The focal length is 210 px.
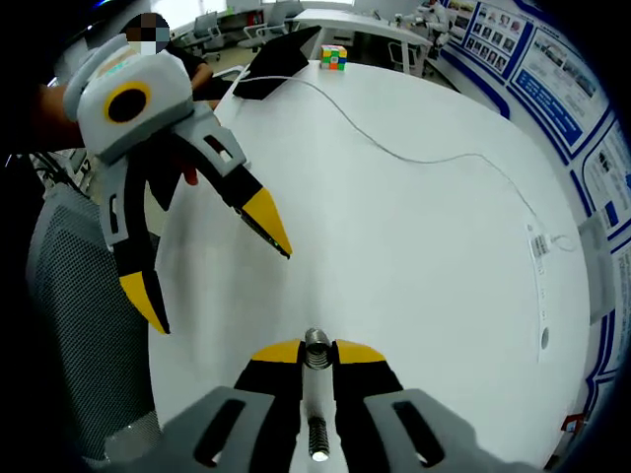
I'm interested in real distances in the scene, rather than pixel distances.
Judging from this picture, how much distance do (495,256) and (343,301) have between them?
0.743 ft

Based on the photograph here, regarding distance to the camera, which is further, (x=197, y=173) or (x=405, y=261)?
(x=197, y=173)

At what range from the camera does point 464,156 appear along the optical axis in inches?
10.99

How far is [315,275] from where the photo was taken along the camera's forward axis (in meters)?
0.193

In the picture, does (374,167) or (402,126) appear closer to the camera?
(374,167)

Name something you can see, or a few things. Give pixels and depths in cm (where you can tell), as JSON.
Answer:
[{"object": "spring", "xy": [315, 351], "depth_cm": 11.2}, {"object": "colour cube", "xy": [334, 58]}]

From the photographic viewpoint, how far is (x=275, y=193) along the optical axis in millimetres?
224

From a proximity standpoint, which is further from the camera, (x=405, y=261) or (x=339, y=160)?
(x=339, y=160)

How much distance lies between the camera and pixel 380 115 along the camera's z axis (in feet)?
0.967

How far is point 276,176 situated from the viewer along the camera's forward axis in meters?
0.232

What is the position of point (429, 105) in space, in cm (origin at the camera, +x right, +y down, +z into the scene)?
(24.1, -30.0, 33.4)

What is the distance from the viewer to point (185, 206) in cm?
21.3

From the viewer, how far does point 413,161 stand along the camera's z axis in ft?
0.840

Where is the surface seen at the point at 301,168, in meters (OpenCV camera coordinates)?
(-0.022, -0.090, 0.239)

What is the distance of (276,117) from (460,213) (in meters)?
0.304

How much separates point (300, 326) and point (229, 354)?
0.242ft

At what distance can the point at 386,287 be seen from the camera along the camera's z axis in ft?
0.631

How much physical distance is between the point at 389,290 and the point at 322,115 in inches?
10.62
